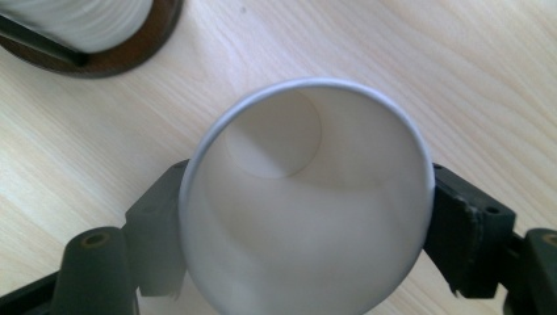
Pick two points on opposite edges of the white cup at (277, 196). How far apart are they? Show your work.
Real span ≈ 6.6 cm
Edges: (180, 196), (432, 196)
Span in pixels = 432 - 180 = 252 px
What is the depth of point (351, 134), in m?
0.10
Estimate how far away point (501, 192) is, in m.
0.19
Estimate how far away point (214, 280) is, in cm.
7.3
